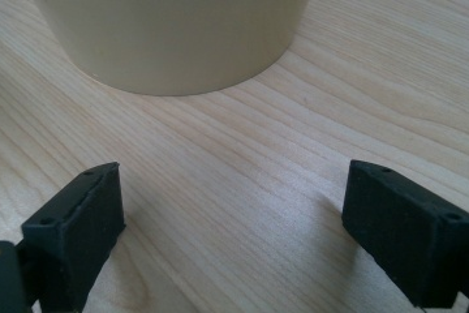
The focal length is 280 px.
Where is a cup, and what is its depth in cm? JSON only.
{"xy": [155, 47], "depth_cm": 10.7}
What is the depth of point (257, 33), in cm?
11.5
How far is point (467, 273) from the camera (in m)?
0.060
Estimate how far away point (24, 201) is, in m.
0.106
